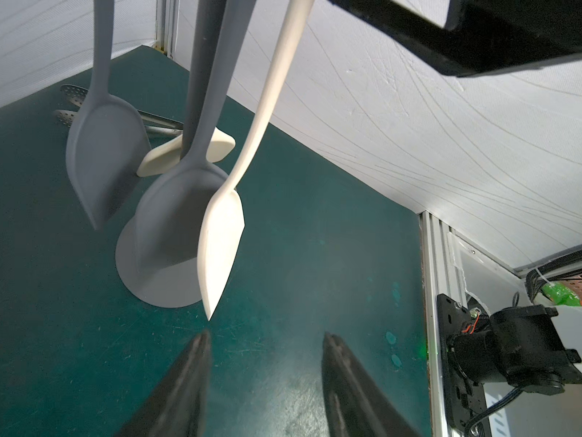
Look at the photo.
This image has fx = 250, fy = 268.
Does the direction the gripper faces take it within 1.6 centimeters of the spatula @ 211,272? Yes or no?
no
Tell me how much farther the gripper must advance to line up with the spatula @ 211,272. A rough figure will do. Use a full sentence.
The gripper's remaining advance to be level with the spatula @ 211,272 is 5 centimeters.
